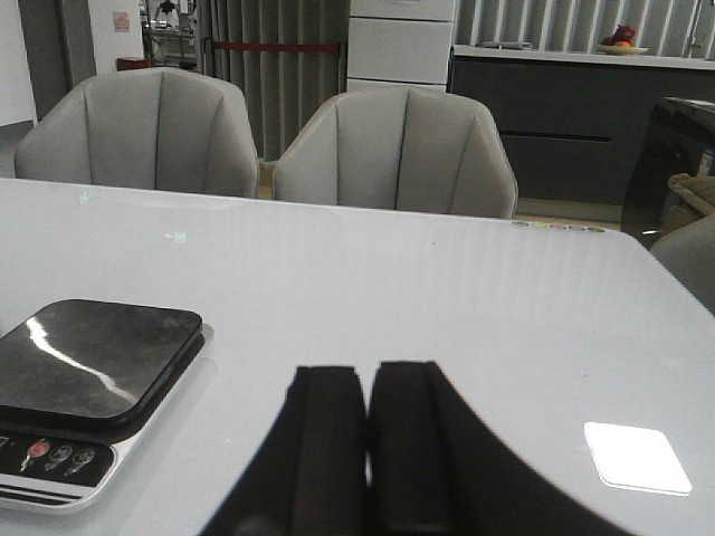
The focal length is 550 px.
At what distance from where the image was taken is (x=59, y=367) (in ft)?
1.27

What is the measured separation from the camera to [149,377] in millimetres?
380

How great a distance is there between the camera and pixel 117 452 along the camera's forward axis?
0.33 metres

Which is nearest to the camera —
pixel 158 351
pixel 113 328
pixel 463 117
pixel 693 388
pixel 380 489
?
pixel 380 489

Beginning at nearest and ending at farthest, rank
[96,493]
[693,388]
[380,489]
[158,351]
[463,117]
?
[380,489], [96,493], [158,351], [693,388], [463,117]

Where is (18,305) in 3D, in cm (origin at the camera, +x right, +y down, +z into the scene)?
(-32.9, 4.9, 54.3)

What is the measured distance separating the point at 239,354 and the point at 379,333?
5.21 inches

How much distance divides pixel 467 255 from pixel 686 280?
0.934ft

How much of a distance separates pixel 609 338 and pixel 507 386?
0.15 metres

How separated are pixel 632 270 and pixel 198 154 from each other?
2.826ft

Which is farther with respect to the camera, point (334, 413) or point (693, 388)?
point (693, 388)

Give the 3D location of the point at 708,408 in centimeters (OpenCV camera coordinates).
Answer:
(28.3, 12.2, 44.3)

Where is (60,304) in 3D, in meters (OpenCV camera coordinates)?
(-0.248, 0.042, 0.470)

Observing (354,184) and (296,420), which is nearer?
(296,420)

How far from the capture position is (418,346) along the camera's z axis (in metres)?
0.51

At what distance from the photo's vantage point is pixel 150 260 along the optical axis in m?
0.66

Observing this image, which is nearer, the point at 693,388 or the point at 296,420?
the point at 296,420

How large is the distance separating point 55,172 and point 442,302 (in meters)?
0.91

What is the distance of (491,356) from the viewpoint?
49.7cm

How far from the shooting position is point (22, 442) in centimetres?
33.7

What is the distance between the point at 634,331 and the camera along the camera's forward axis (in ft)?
1.81

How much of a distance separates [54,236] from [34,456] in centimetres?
45.9

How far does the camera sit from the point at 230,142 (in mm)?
1118
